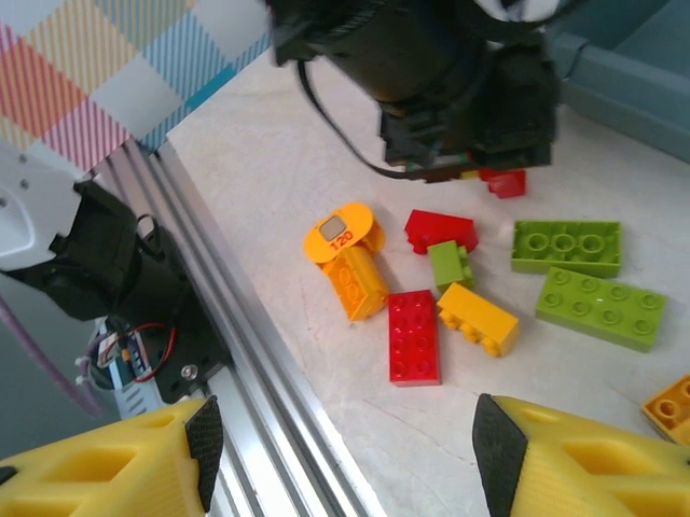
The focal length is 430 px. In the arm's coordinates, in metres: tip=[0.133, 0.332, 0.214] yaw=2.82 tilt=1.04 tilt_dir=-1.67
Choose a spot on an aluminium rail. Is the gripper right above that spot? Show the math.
Aluminium rail: pixel (248, 355)
Spot straight below the gripper: (466, 477)
Gap right in the picture ≈ -0.167 m
Gap up in the picture ≈ 0.098 m
Picture right, in the arm's axes = (cos(yaw), sin(yaw)) = (cos(2.82), sin(2.82)) = (-0.949, 0.316)
Picture up, in the arm's axes = (-sin(yaw), cos(yaw)) = (-0.316, -0.949)
Move = gap right · picture right + gap up · picture up = -0.167 · (-0.949, 0.316) + 0.098 · (-0.316, -0.949) = (0.128, -0.146) m
Goal = tip + move = (0.133, 0.332) + (0.128, -0.146) = (0.261, 0.186) m
Length of the move = √(0.128² + (-0.146)²) = 0.194 m
Lined up (within 0.02 m)? 0.194 ≥ 0.02, so no
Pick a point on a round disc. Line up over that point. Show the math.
Round disc: pixel (343, 231)
Spot straight below the gripper: (466, 477)
Gap right in the picture ≈ -0.064 m
Gap up in the picture ≈ 0.175 m
Picture right, in the arm's axes = (cos(yaw), sin(yaw)) = (cos(2.82), sin(2.82)) = (-0.949, 0.316)
Picture up, in the arm's axes = (-sin(yaw), cos(yaw)) = (-0.316, -0.949)
Move = gap right · picture right + gap up · picture up = -0.064 · (-0.949, 0.316) + 0.175 · (-0.316, -0.949) = (0.005, -0.186) m
Goal = tip + move = (0.133, 0.332) + (0.005, -0.186) = (0.138, 0.146) m
Length of the move = √(0.005² + (-0.186)²) = 0.186 m
Lined up before the move (within 0.02 m)? 0.186 ≥ 0.02, so no
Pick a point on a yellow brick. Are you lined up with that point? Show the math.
Yellow brick: pixel (478, 319)
Spot straight below the gripper: (466, 477)
Gap right in the picture ≈ 0.024 m
Gap up in the picture ≈ 0.086 m
Picture right, in the arm's axes = (cos(yaw), sin(yaw)) = (cos(2.82), sin(2.82)) = (-0.949, 0.316)
Picture up, in the arm's axes = (-sin(yaw), cos(yaw)) = (-0.316, -0.949)
Move = gap right · picture right + gap up · picture up = 0.024 · (-0.949, 0.316) + 0.086 · (-0.316, -0.949) = (-0.050, -0.074) m
Goal = tip + move = (0.133, 0.332) + (-0.050, -0.074) = (0.083, 0.258) m
Length of the move = √((-0.050)² + (-0.074)²) = 0.089 m
Lined up (within 0.02 m)? 0.089 ≥ 0.02, so no
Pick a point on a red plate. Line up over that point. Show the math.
Red plate: pixel (414, 336)
Spot straight below the gripper: (466, 477)
Gap right in the picture ≈ -0.019 m
Gap up in the picture ≈ 0.086 m
Picture right, in the arm's axes = (cos(yaw), sin(yaw)) = (cos(2.82), sin(2.82)) = (-0.949, 0.316)
Picture up, in the arm's axes = (-sin(yaw), cos(yaw)) = (-0.316, -0.949)
Move = gap right · picture right + gap up · picture up = -0.019 · (-0.949, 0.316) + 0.086 · (-0.316, -0.949) = (-0.009, -0.088) m
Goal = tip + move = (0.133, 0.332) + (-0.009, -0.088) = (0.124, 0.244) m
Length of the move = √((-0.009)² + (-0.088)²) = 0.088 m
Lined up before the move (within 0.02 m)? 0.088 ≥ 0.02, so no
